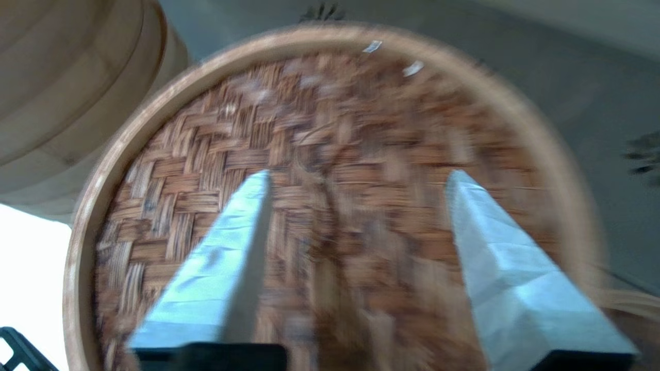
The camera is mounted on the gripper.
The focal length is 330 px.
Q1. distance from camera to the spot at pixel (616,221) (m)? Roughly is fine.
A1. 0.41 m.

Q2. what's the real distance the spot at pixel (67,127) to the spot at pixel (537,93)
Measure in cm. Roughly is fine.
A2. 59 cm.

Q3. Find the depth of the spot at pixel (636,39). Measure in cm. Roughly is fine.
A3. 50 cm.

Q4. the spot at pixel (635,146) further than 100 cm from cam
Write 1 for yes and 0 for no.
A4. 0

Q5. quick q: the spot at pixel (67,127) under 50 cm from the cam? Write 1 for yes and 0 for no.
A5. 1

